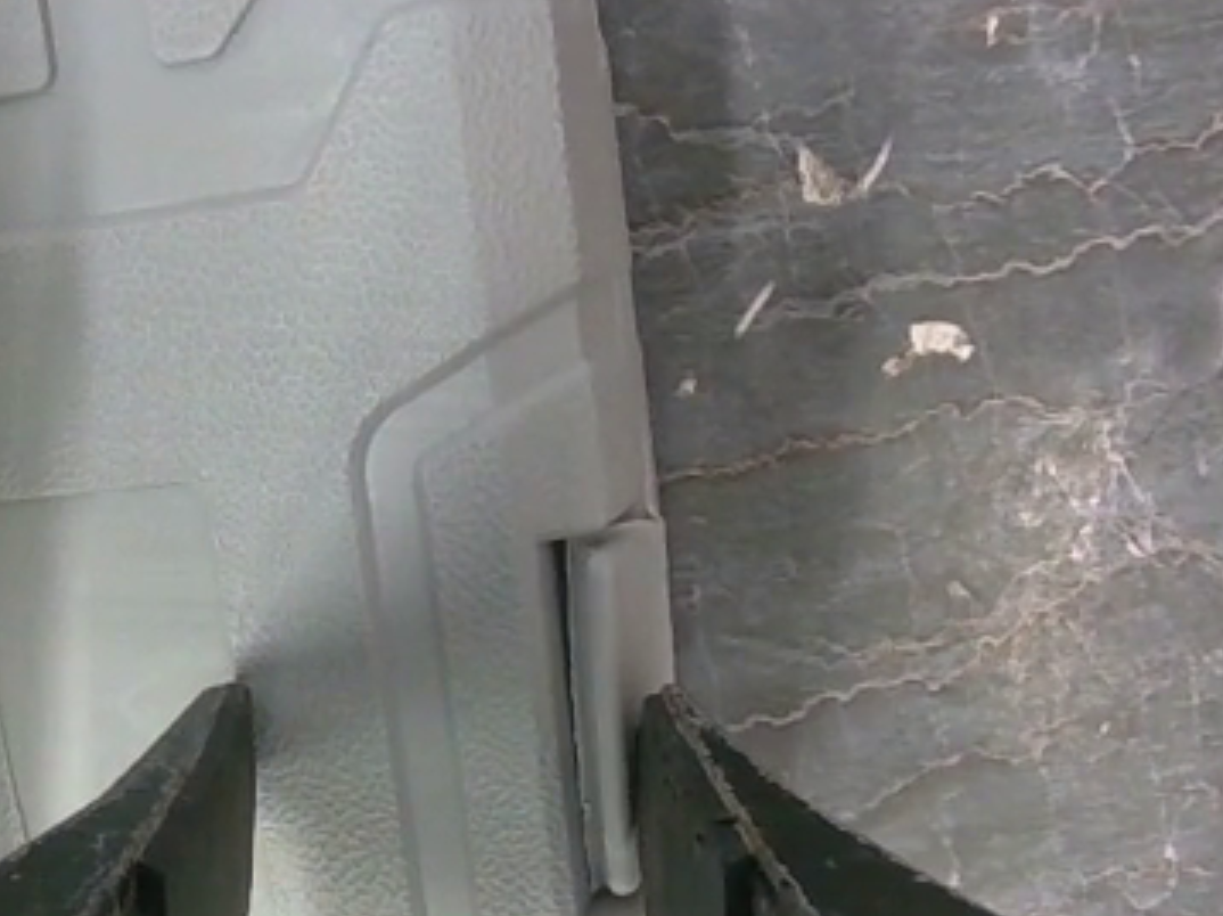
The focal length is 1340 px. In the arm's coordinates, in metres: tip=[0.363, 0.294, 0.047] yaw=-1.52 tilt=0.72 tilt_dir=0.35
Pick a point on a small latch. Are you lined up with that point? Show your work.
Small latch: at (609, 712)
Going straight down, the gripper lands at: (446, 720)
Gap right in the picture ≈ 0.018 m
Gap up in the picture ≈ 0.002 m
Picture right, in the arm's axes = (cos(yaw), sin(yaw)) = (cos(-1.52), sin(-1.52)) = (0.051, -0.999)
Picture up, in the arm's axes = (-sin(yaw), cos(yaw)) = (0.999, 0.051)
Move = gap right × picture right + gap up × picture up = 0.018 × (0.051, -0.999) + 0.002 × (0.999, 0.051) = (0.003, -0.018) m
New position = tip + move = (0.363, 0.294) + (0.003, -0.018) = (0.366, 0.276) m
Length of the move = √(0.003² + (-0.018)²) = 0.018 m
Lined up (within 0.02 m)? 0.018 < 0.02, so yes
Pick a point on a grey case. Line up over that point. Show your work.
Grey case: at (131, 422)
Going straight down, the gripper lands at: (446, 720)
Gap right in the picture ≈ -0.034 m
Gap up in the picture ≈ 0.033 m
Picture right, in the arm's axes = (cos(yaw), sin(yaw)) = (cos(-1.52), sin(-1.52)) = (0.051, -0.999)
Picture up, in the arm's axes = (-sin(yaw), cos(yaw)) = (0.999, 0.051)
Move = gap right × picture right + gap up × picture up = -0.034 × (0.051, -0.999) + 0.033 × (0.999, 0.051) = (0.031, 0.036) m
New position = tip + move = (0.363, 0.294) + (0.031, 0.036) = (0.394, 0.330) m
Length of the move = √(0.031² + 0.036²) = 0.048 m
Already lined up (within 0.02 m)? 0.048 ≥ 0.02, so no
